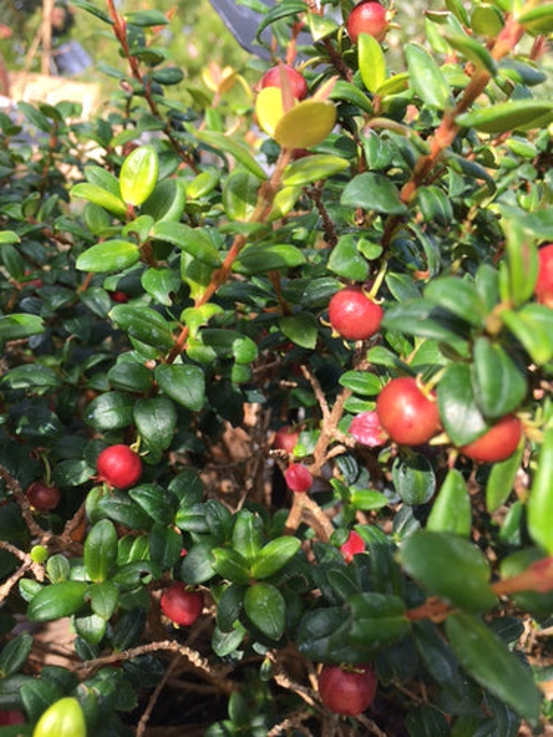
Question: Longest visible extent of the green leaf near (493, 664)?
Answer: 0.017 meters

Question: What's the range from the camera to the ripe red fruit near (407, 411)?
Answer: 0.132 meters

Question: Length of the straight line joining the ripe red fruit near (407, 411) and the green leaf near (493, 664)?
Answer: 0.035 meters

